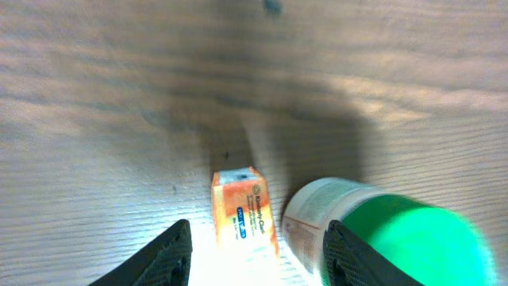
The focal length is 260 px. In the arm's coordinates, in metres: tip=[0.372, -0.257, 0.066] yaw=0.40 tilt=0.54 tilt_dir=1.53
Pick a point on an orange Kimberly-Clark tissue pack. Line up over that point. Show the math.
Orange Kimberly-Clark tissue pack: pixel (246, 233)
Going straight down, the gripper lands at: (241, 218)
Error right in the picture ~ 0.003 m
Error up in the picture ~ -0.007 m
Picture right, in the arm's axes = (cos(yaw), sin(yaw)) = (cos(0.40), sin(0.40)) = (0.921, 0.389)
Picture up, in the arm's axes = (-sin(yaw), cos(yaw)) = (-0.389, 0.921)
Move = error right * picture right + error up * picture up = 0.003 * (0.921, 0.389) + (-0.007) * (-0.389, 0.921) = (0.005, -0.005) m
New position = tip + move = (0.372, -0.257) + (0.005, -0.005) = (0.377, -0.262) m
Distance to move = sqrt(0.005**2 + (-0.005)**2) = 0.007 m
Lined up before moving (within 0.02 m)? 0.007 < 0.02, so yes
